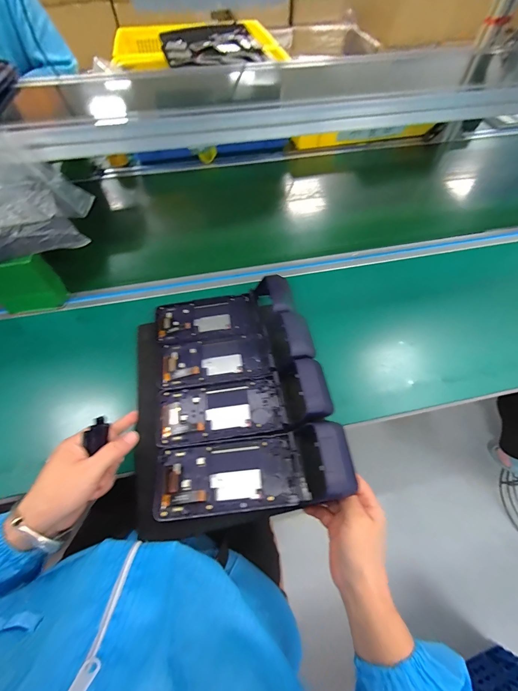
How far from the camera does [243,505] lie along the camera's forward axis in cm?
33.8

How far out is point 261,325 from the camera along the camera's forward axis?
465mm

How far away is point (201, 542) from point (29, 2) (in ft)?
5.031

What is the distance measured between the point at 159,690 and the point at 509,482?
1.300 m

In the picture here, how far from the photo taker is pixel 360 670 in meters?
0.277

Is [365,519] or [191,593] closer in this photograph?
[191,593]

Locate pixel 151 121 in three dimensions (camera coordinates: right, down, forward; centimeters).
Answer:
(-16.5, -34.5, 46.2)

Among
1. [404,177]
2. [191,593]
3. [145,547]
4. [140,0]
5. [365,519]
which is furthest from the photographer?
[404,177]

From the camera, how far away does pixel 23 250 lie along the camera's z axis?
0.447m

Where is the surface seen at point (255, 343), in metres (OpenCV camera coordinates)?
(-0.005, -0.003, 0.460)

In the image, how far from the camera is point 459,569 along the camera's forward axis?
1.077 metres

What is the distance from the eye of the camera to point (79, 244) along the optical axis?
0.490 metres

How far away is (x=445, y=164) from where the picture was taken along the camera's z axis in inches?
36.97

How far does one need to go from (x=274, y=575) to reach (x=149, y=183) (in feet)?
3.035

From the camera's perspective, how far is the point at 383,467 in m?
1.270

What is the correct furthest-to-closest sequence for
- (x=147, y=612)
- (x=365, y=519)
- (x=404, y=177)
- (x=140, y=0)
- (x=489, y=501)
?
(x=489, y=501), (x=404, y=177), (x=140, y=0), (x=365, y=519), (x=147, y=612)

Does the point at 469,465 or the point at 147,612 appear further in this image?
the point at 469,465

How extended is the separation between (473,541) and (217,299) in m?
1.285

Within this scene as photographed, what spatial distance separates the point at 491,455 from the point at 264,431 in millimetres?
1135

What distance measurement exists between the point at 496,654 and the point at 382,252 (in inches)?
43.11

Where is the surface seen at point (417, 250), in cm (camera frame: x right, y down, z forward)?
(32.8, -19.6, 62.2)

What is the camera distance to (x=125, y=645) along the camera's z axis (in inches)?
7.76

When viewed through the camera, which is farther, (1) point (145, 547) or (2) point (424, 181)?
(2) point (424, 181)
